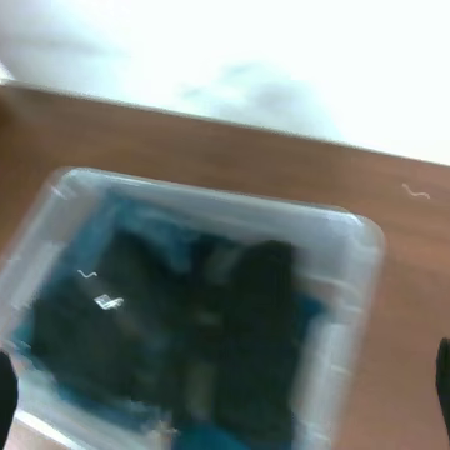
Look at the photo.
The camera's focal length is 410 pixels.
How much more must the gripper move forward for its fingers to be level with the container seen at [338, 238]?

0.28 m

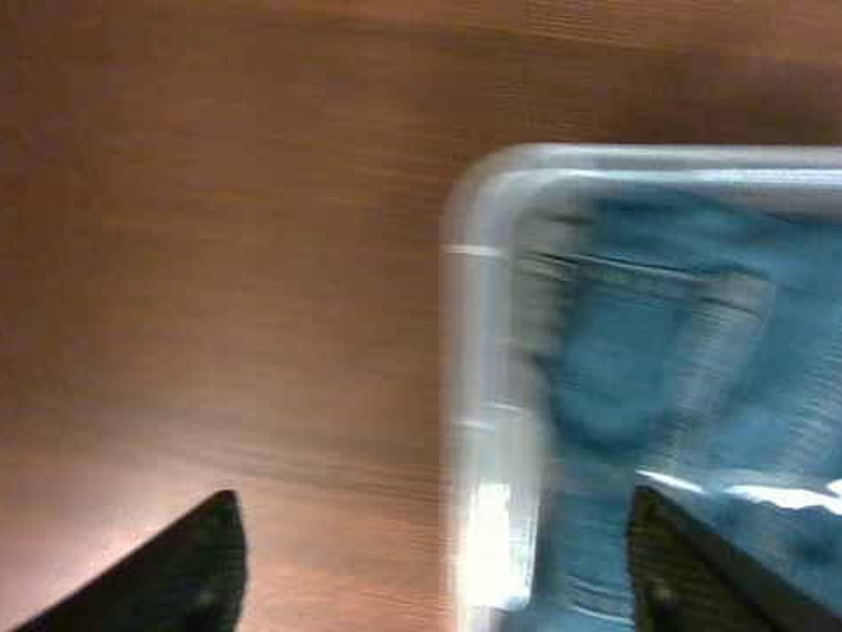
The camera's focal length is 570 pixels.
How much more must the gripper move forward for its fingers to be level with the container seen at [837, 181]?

0.22 m

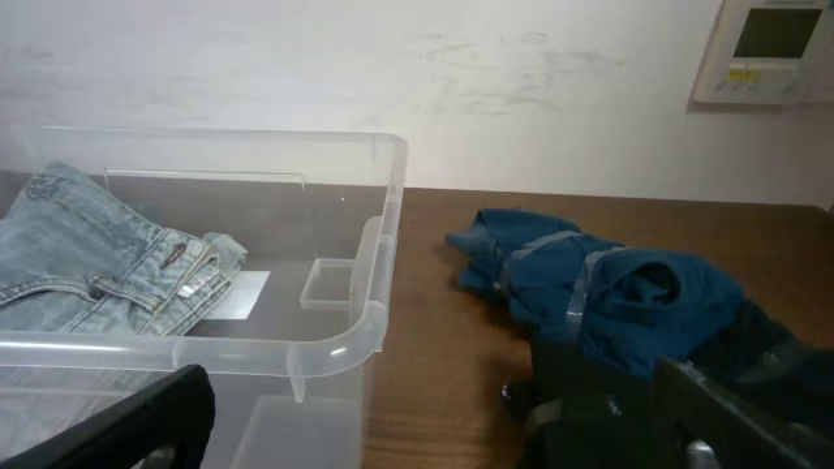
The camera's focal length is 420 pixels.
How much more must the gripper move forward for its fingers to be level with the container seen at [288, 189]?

0.31 m

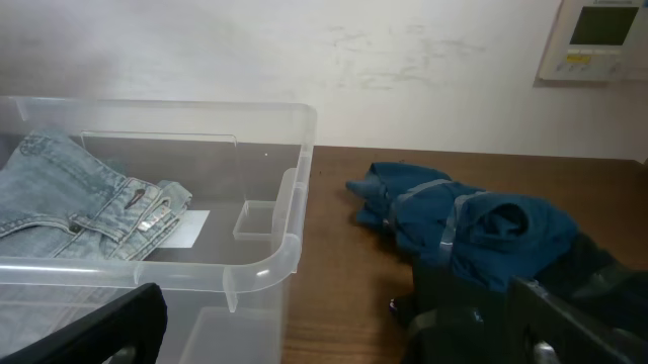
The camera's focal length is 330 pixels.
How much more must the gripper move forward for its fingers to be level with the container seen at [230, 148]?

0.31 m

